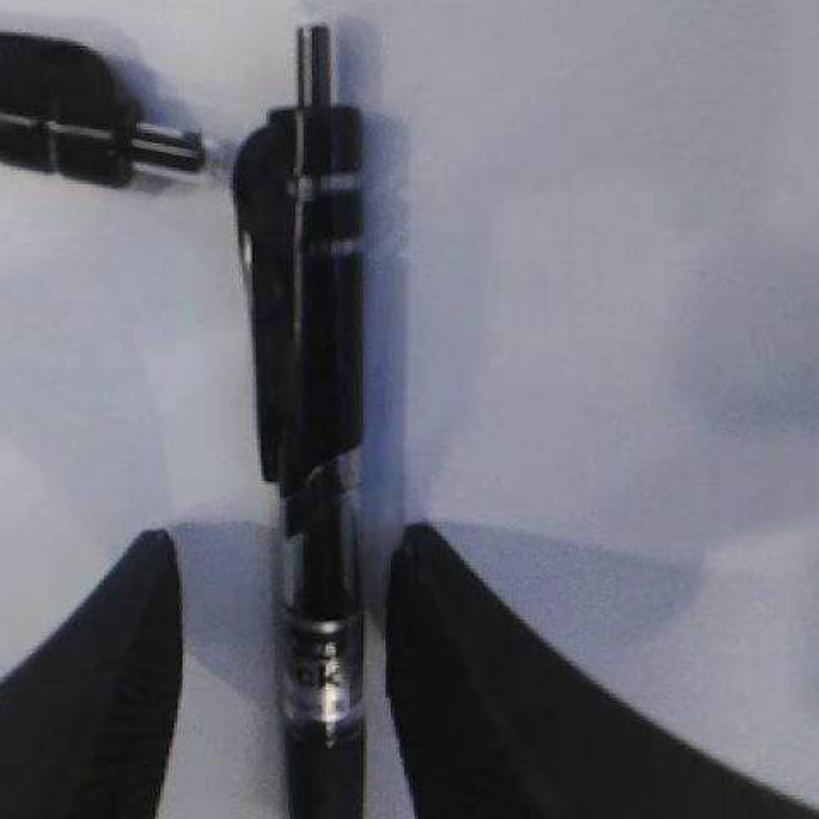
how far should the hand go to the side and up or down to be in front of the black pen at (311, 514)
The offset is 0.004m right and 0.010m up.
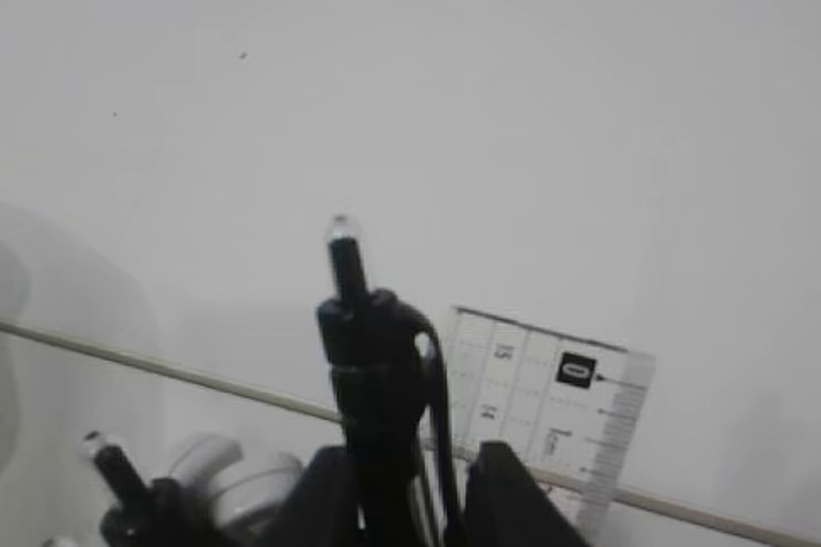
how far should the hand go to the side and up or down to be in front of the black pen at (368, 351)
The offset is 0.005m left and 0.023m up.
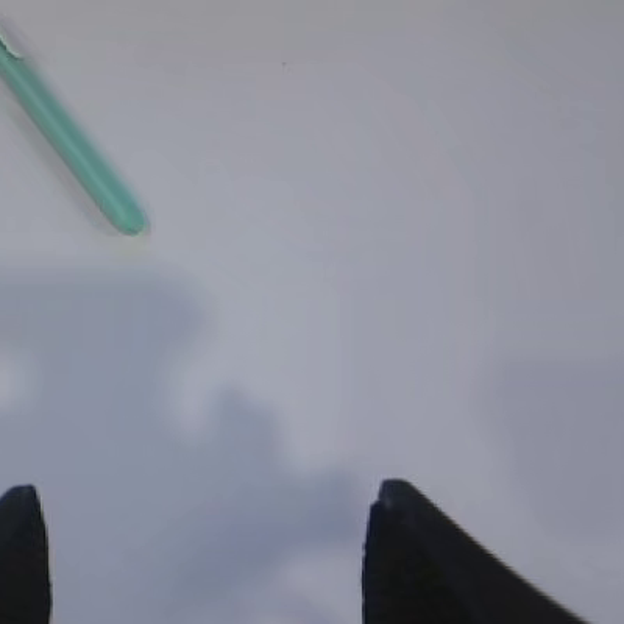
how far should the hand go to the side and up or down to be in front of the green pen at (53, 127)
The offset is 0.055m left and 0.025m up.
